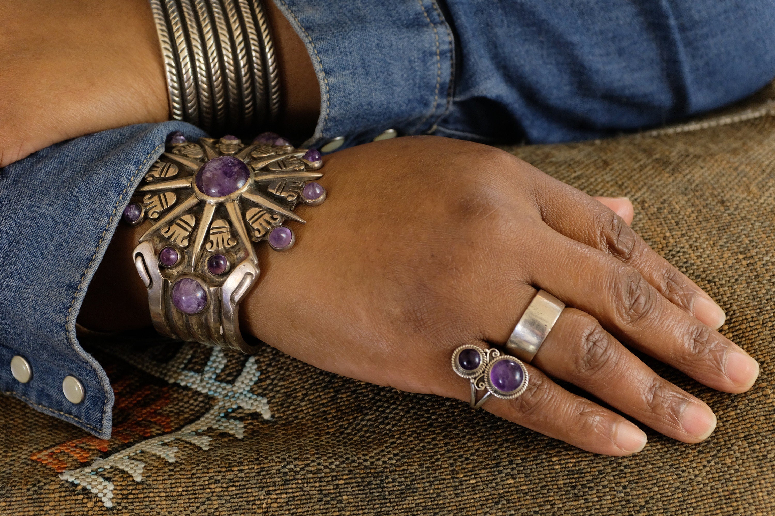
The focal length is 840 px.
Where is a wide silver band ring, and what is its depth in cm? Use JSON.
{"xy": [534, 326], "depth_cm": 25.5}
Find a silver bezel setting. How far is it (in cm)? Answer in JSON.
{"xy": [495, 389], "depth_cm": 25.0}
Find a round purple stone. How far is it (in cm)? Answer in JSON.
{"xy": [222, 176], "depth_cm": 27.5}
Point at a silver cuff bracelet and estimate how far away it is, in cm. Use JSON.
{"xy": [215, 228], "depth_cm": 27.2}
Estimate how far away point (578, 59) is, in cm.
34.0
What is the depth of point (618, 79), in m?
0.349
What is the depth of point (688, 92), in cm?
36.0
